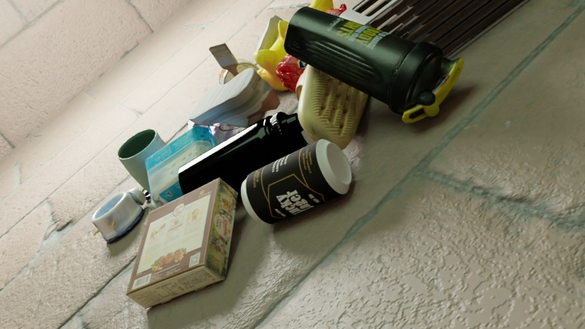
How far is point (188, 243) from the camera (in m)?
0.886
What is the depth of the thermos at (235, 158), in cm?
97.1
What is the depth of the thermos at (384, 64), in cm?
86.1
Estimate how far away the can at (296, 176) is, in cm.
83.3
